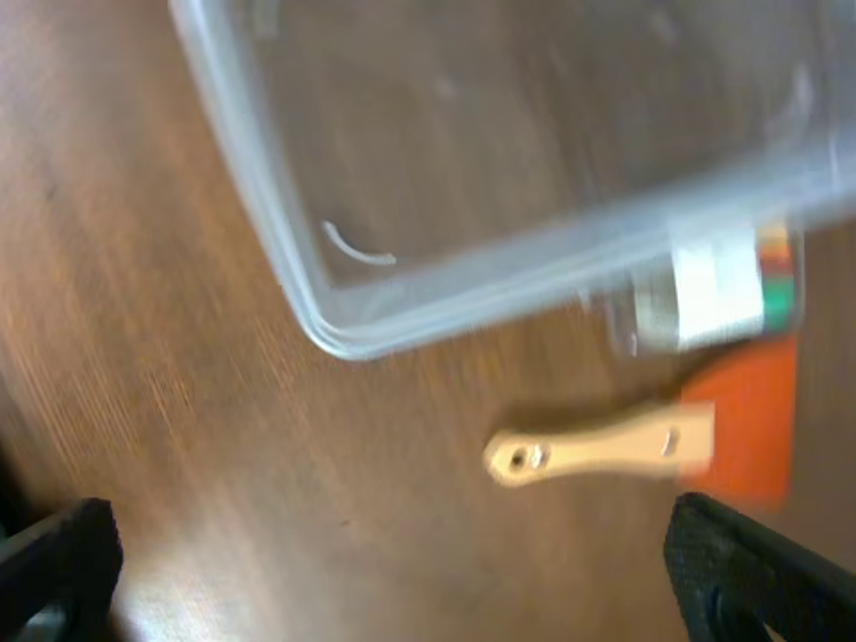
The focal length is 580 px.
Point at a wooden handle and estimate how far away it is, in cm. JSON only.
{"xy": [655, 444], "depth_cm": 32.0}
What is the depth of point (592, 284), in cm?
31.5
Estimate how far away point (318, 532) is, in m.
0.32
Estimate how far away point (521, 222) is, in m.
0.30
